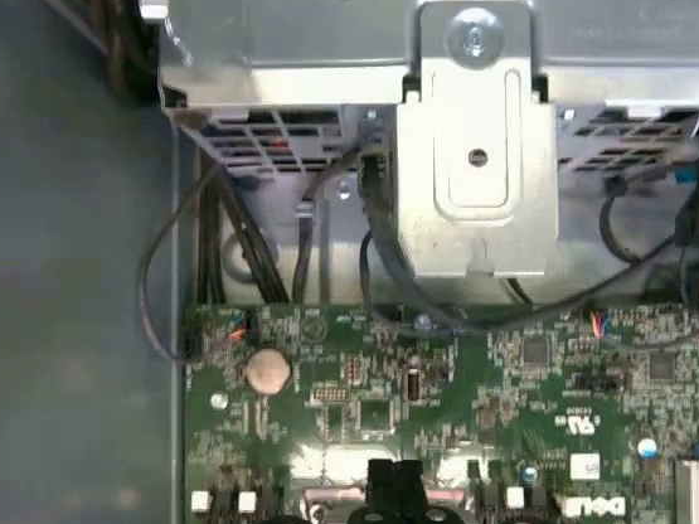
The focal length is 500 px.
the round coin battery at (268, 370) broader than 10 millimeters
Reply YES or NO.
YES
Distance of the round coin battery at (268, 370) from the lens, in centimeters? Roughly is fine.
22 centimeters from the camera.
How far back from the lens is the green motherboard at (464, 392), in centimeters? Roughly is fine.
Depth: 23 centimeters.
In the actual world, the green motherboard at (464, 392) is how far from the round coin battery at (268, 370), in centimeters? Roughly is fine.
9 centimeters
